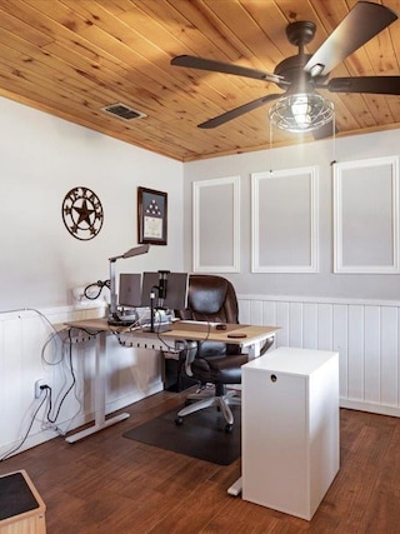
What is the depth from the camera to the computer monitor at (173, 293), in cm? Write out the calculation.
Edges: (141, 290), (187, 290)
Actual span parallel to the image plane ≈ 32.4 cm
Apparent span = 187 - 141 = 46 px
Focal length ≈ 390 px
Distance = focal length * actual span / apparent span = 390 * 32.4 / 46 = 274.7 cm
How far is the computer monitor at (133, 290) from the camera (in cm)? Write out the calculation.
Edges: (132, 273), (132, 307)
Actual span parallel to the image plane ≈ 26.1 cm
Apparent span = 307 - 273 = 34 px
Distance = focal length * actual span / apparent span = 390 * 26.1 / 34 = 299.4 cm
